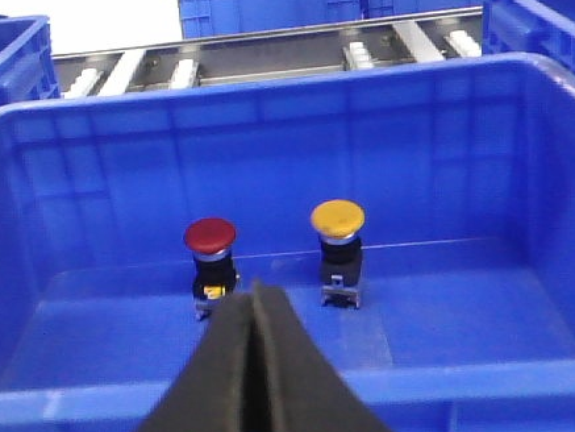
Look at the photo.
How far off is the spot at pixel (396, 221) from whoever took this picture? In cm, please. No need to be exact. -> 56 centimetres
Looking at this photo, would you say the spot at pixel (340, 298) is nearer to the camera than the spot at pixel (115, 90)? Write 1 for yes and 0 for no. -> 1
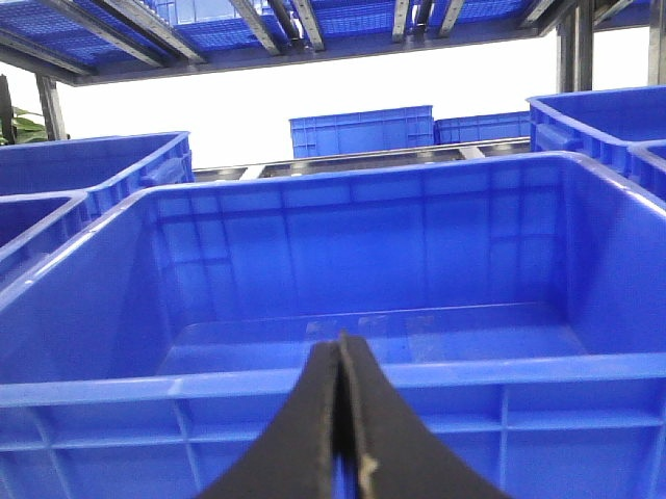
How far off is the spot at pixel (406, 336) from whoever took this picture? In cm, please. No need to be exact. -> 52 centimetres
Looking at this photo, would you say the spot at pixel (552, 241) is nearer to the camera than the spot at pixel (506, 22)? Write 1 for yes and 0 for no. -> 1
